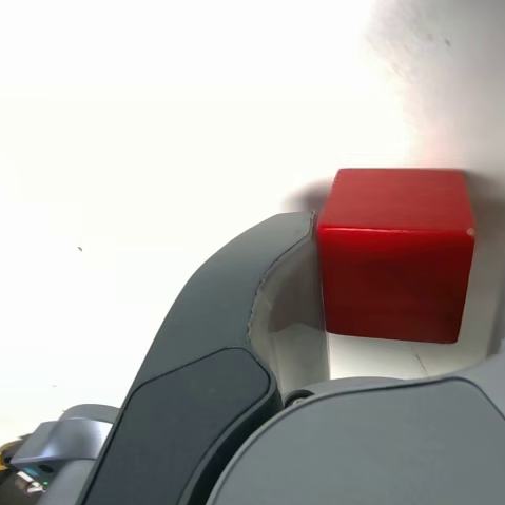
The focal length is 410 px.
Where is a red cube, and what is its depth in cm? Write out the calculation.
Position in the image: (396, 232)
Edges: (319, 255), (471, 255)
Apparent span = 471 - 319 = 152 px
Actual span ≈ 3.7 cm
Distance from the camera = focal length × actual span / apparent span = 410 × 3.7 / 152 = 10.0 cm
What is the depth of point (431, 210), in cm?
10.6
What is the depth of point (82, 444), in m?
0.26
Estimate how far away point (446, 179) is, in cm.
12.3
